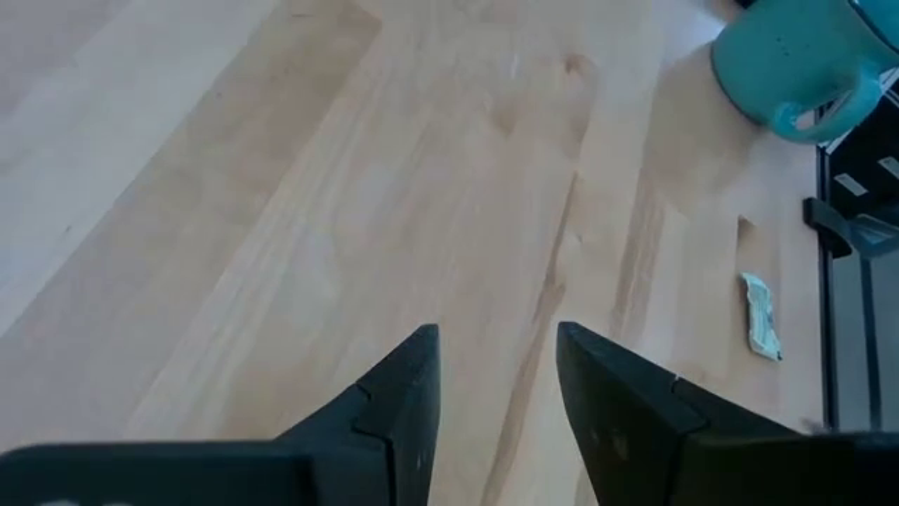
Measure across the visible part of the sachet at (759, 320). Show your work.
True span ≈ 5.6 cm
Endpoints: (752, 274), (766, 357)
Span in the image = sqrt((766 - 752)^2 + (357 - 274)^2) = 84 px
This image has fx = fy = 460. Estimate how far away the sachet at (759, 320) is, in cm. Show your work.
Distance from the camera = focal length * true span / span in the image = 460 * 5.6 / 84 = 30.7 cm
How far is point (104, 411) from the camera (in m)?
0.152
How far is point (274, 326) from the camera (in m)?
0.181
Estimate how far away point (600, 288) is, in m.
0.257
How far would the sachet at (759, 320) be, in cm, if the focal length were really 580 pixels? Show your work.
Distance from the camera = focal length * true span / span in the image = 580 * 5.6 / 84 = 38.7 cm
